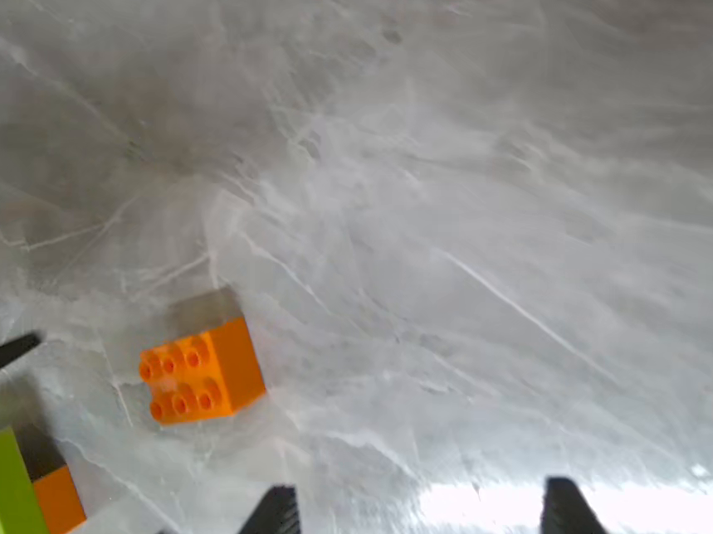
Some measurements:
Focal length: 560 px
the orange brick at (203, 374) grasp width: 3.2 cm.
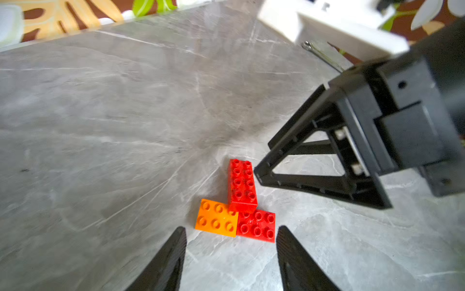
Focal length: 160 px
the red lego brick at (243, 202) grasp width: 3.2 cm.
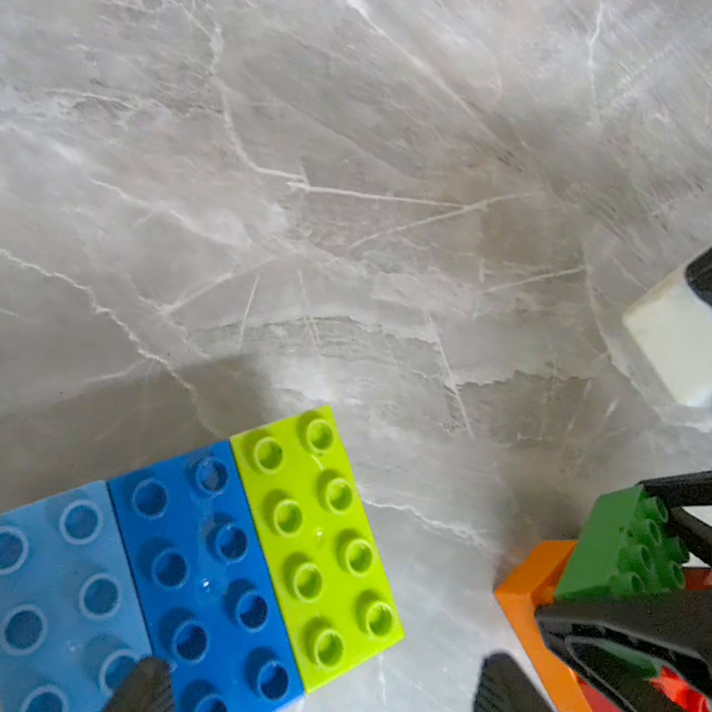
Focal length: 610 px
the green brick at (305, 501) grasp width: 3.0 cm.
